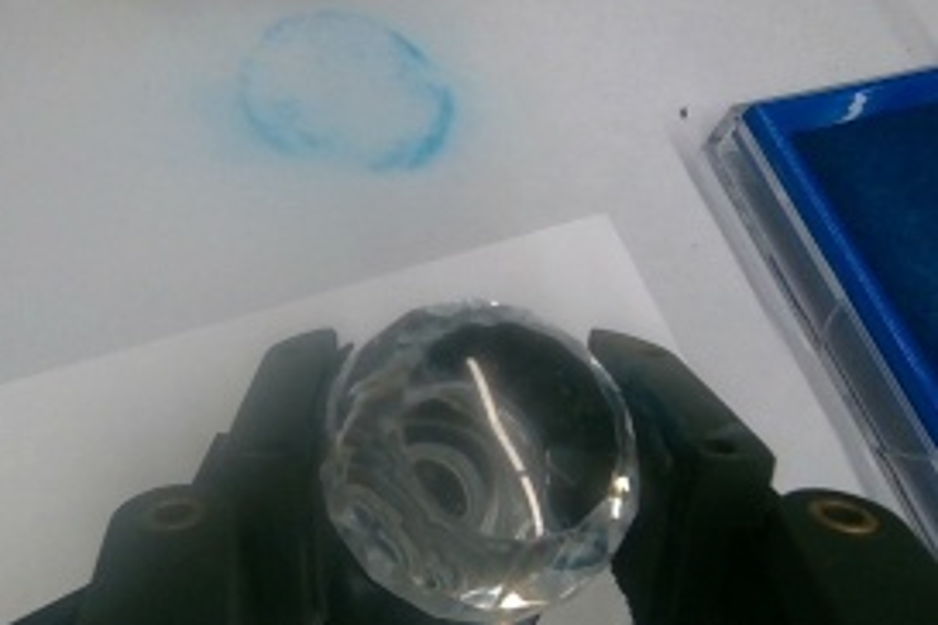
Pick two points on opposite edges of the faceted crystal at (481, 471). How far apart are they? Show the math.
Physical size: about 3.7 cm
Endpoints: (481, 303), (481, 619)
Size in pixels = 619 - 303 = 316 px
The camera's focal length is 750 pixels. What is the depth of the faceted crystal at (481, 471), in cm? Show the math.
Distance from the camera = focal length * physical size / size in pixels = 750 * 3.7 / 316 = 8.8 cm
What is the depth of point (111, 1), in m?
0.168
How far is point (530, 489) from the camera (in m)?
0.085
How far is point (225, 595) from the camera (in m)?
0.062
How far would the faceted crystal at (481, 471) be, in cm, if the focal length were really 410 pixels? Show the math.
Distance from the camera = focal length * physical size / size in pixels = 410 * 3.7 / 316 = 4.8 cm
